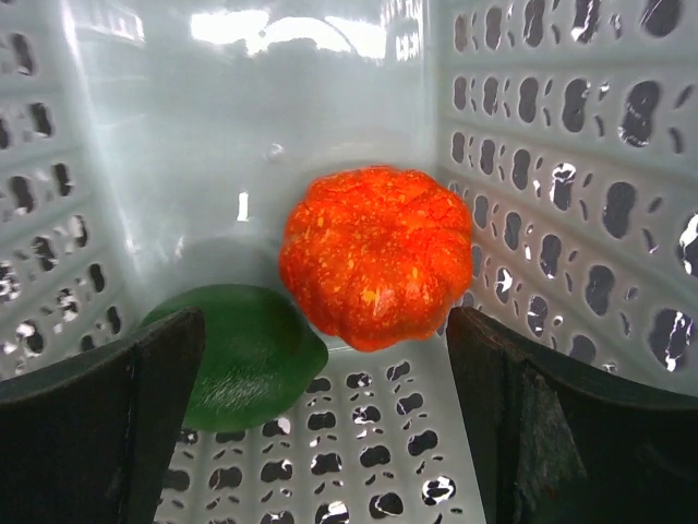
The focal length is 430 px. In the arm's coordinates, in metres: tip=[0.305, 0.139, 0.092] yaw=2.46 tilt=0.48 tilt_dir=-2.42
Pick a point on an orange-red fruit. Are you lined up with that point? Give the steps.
Orange-red fruit: at (376, 254)
Going straight down, the gripper lands at: (324, 298)
Gap right in the picture ≈ 0.020 m
Gap up in the picture ≈ 0.015 m
Picture right, in the arm's axes = (cos(yaw), sin(yaw)) = (cos(2.46), sin(2.46)) = (-0.777, 0.630)
Picture up, in the arm's axes = (-sin(yaw), cos(yaw)) = (-0.630, -0.777)
Move = gap right × picture right + gap up × picture up = 0.020 × (-0.777, 0.630) + 0.015 × (-0.630, -0.777) = (-0.025, 0.001) m
Goal = tip + move = (0.305, 0.139) + (-0.025, 0.001) = (0.280, 0.140) m
Length of the move = √((-0.025)² + 0.001²) = 0.025 m
Lined up (within 0.02 m)? 0.025 ≥ 0.02, so no
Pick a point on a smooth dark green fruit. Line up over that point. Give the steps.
Smooth dark green fruit: at (245, 354)
Going straight down, the gripper lands at: (324, 298)
Gap right in the picture ≈ -0.032 m
Gap up in the picture ≈ -0.031 m
Picture right, in the arm's axes = (cos(yaw), sin(yaw)) = (cos(2.46), sin(2.46)) = (-0.777, 0.630)
Picture up, in the arm's axes = (-sin(yaw), cos(yaw)) = (-0.630, -0.777)
Move = gap right × picture right + gap up × picture up = -0.032 × (-0.777, 0.630) + (-0.031) × (-0.630, -0.777) = (0.044, 0.004) m
Goal = tip + move = (0.305, 0.139) + (0.044, 0.004) = (0.349, 0.143) m
Length of the move = √(0.044² + 0.004²) = 0.044 m
Lined up to begin with (within 0.02 m)? 0.044 ≥ 0.02, so no
